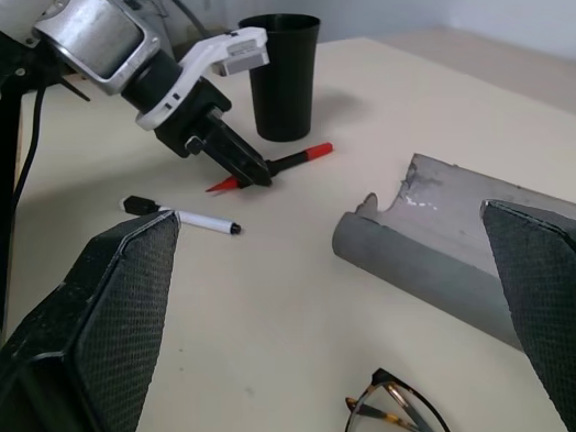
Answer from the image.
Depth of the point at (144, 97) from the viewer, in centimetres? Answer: About 31 centimetres.
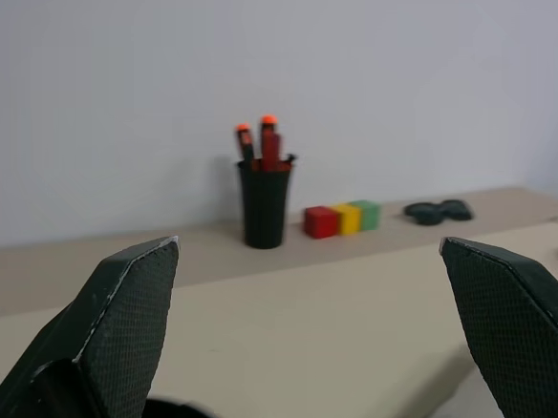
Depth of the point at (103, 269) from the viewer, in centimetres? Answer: About 7 centimetres.
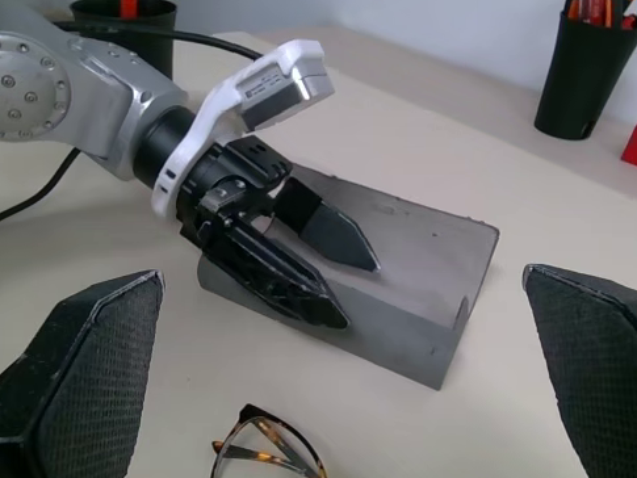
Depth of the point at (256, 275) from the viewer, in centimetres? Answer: About 26 centimetres.
